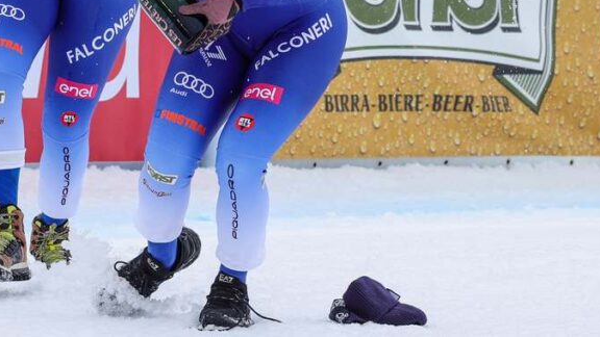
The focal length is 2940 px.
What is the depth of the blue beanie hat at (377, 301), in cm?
853.1
